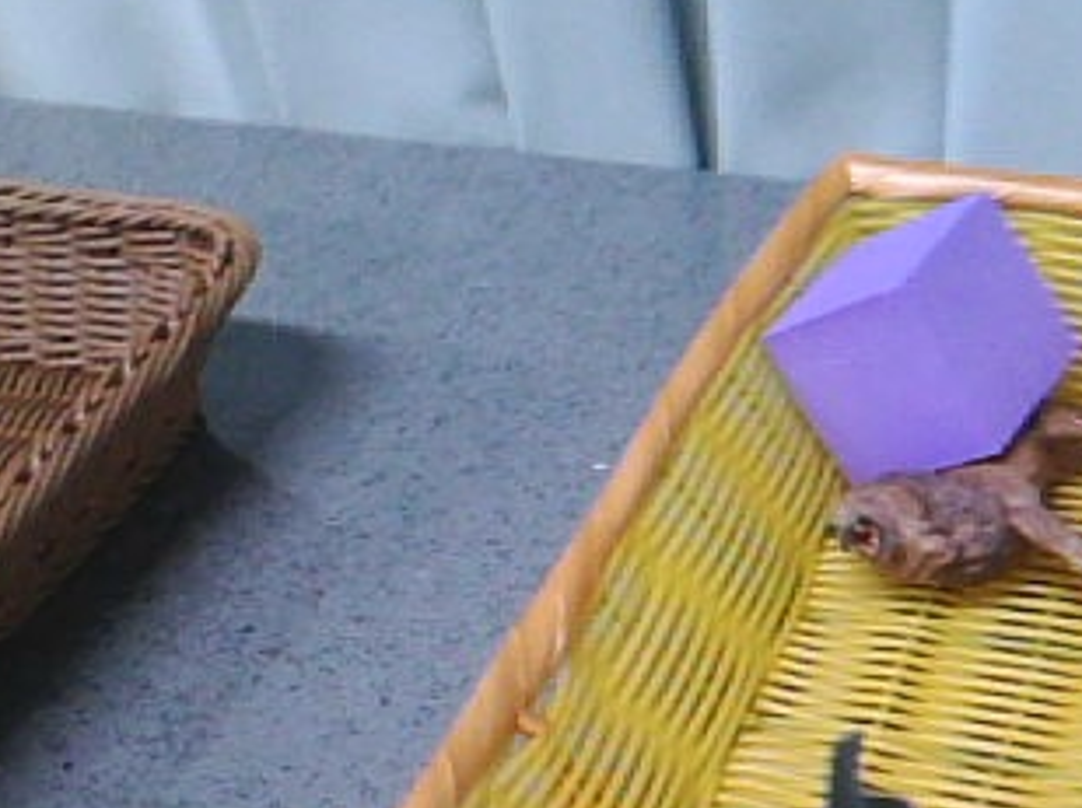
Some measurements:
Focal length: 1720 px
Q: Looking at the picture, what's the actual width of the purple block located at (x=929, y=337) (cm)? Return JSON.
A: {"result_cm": 8.0}
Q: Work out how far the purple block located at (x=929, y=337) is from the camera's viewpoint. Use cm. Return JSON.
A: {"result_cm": 48.5}
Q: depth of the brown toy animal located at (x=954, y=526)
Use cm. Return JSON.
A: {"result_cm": 48.4}
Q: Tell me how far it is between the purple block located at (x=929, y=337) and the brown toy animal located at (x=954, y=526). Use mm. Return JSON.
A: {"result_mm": 54}
